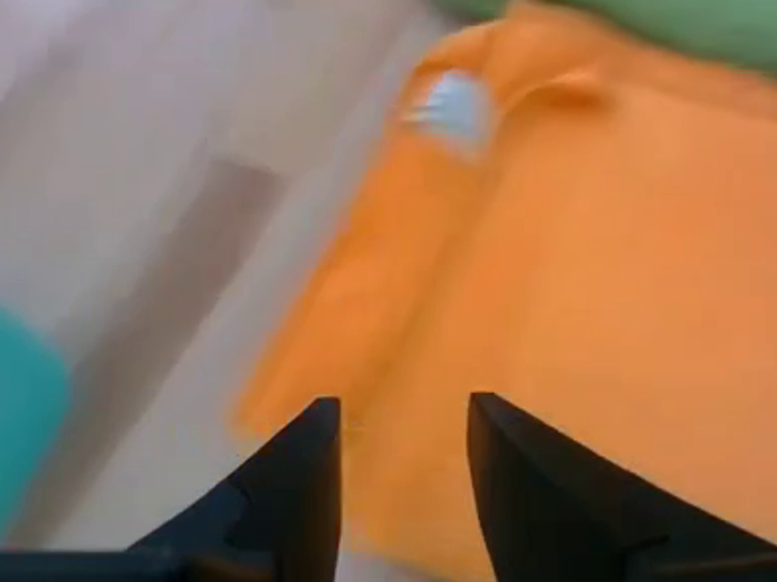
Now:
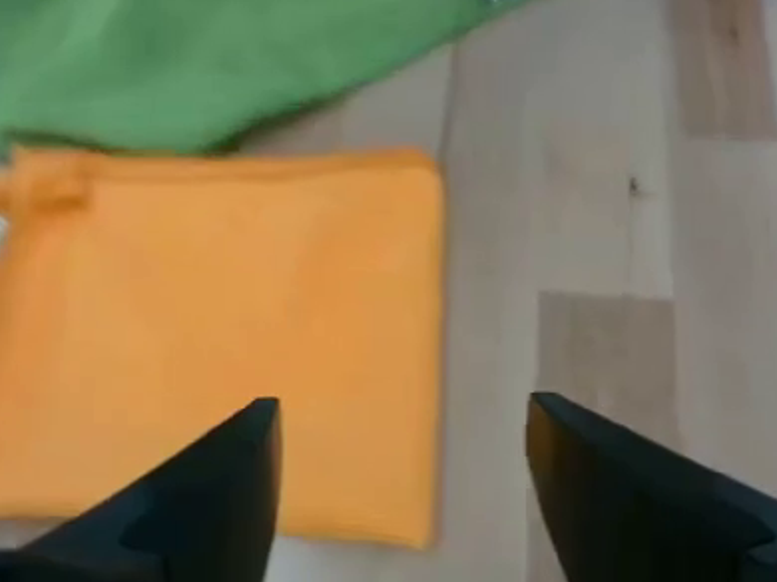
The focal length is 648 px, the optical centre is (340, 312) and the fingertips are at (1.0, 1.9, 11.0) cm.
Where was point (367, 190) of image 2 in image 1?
out of view
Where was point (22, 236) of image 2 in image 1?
[503, 125]
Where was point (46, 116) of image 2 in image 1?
out of view
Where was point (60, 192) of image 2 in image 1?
[576, 80]
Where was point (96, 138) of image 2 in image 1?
[626, 17]
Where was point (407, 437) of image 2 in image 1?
out of view
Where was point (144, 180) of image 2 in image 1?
[705, 97]
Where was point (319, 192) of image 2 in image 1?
out of view
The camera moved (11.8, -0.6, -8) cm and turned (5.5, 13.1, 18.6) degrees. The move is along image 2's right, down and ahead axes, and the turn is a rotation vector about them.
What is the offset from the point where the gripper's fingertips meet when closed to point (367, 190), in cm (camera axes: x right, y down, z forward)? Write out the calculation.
Match in image 1: out of view, so can't triangulate
Depth ≈ 25.7 cm
Right of the camera = (x − centre x) × depth / focal length = (367 − 340) × 25.7 / 648 = 1.1 cm
Down from the camera = (y − centre y) × depth / focal length = (190 − 312) × 25.7 / 648 = -4.8 cm
From the fingertips = (right, down, depth) − fingertips = (1.1, -4.8, 25.7) − (1.0, 1.9, 11.0) = (0.1, -6.7, 14.7) cm
Between the fingers? no
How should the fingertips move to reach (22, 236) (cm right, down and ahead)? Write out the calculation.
Match in image 1: (503, 125)
Lens distortion: small
Without the rotation = (503, 125) rotated by (-5.5, -13.1, -18.6) degrees = (297, 176)
Disparity in x = 297 − 22 = 275 px
Pixels from centre = 297 − 340 = -43 px
Depth = (focal length × move right − pixels from centre × move ahead) / disparity = (648 × 11.8 − (-43) × (-8)) / 275 = (7646.4 − 344) / 275 = 7302.4 / 275 = 26.6 cm
Right of the camera = (x − centre x) × depth / focal length = (22 − 340) × 26.6 / 648 = -13.1 cm
Down from the camera = (y − centre y) × depth / focal length = (236 − 312) × 26.6 / 648 = -3.1 cm
From the fingertips = (right, down, depth) − fingertips = (-13.1, -3.1, 26.6) − (1.0, 1.9, 11.0) = (-14.1, -5.0, 15.6) cm
Between the fingers? no
